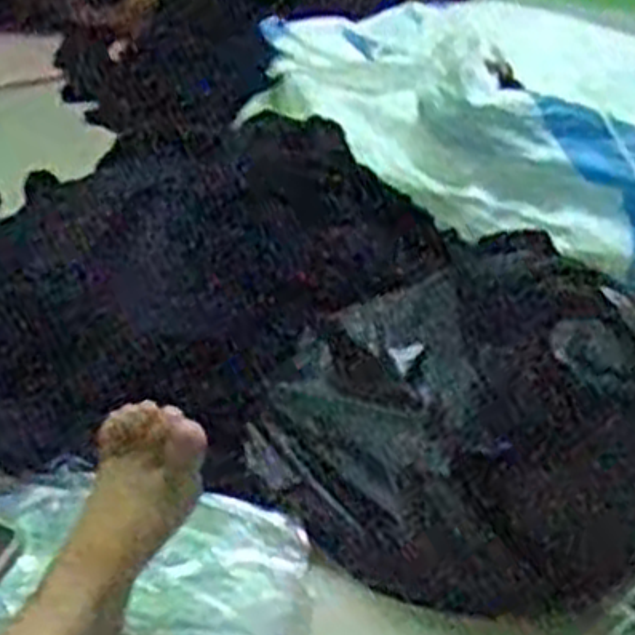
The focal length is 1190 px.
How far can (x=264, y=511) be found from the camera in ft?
3.123

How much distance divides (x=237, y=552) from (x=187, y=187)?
397 millimetres

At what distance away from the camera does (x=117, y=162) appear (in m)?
1.221

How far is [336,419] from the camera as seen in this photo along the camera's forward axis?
942mm

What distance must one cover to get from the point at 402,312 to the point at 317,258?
0.166 metres

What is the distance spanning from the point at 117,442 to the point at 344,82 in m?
0.914

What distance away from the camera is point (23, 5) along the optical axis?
2554 mm

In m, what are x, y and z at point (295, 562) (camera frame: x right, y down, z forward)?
(-0.018, 0.192, 0.930)

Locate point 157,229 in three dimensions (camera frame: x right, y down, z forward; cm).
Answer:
(-15.7, -8.6, 118.2)

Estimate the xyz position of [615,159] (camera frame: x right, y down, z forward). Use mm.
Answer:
(338, -179, 1362)

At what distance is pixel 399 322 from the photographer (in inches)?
36.16

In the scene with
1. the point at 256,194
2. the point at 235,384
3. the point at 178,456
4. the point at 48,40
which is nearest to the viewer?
the point at 178,456

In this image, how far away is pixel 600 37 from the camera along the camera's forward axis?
1.808 m

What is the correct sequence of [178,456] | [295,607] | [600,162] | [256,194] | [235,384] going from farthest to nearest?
[600,162] > [256,194] > [235,384] > [295,607] > [178,456]

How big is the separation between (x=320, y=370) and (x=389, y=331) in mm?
73

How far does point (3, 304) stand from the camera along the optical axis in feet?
4.021

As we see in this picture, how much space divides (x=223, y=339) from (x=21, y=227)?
36.5 centimetres

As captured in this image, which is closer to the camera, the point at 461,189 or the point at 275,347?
the point at 275,347

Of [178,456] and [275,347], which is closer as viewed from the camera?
[178,456]

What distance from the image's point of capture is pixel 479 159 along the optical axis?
1402 millimetres

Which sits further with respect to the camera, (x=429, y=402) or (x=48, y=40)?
(x=48, y=40)

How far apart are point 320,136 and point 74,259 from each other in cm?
27.9

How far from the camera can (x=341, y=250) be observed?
3.531 feet
